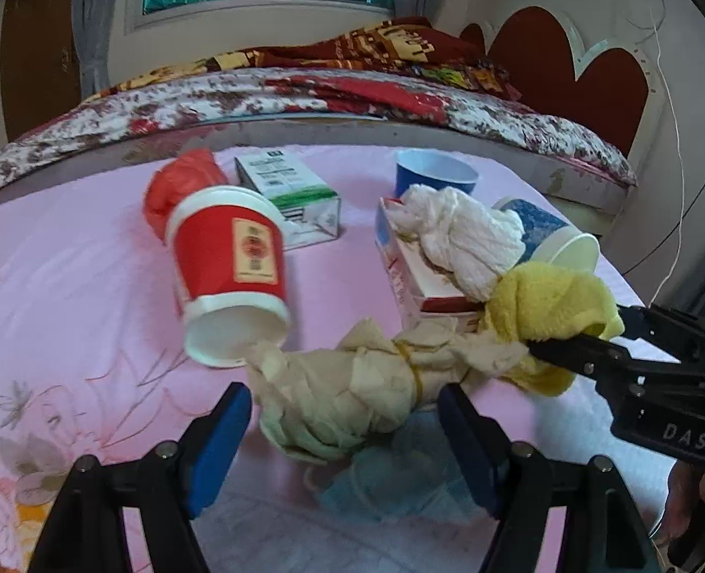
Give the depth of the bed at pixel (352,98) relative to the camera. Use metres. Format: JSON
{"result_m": 0.441}
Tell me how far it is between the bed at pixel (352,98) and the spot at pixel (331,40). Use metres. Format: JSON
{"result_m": 1.262}
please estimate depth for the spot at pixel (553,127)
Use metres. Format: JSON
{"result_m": 0.575}
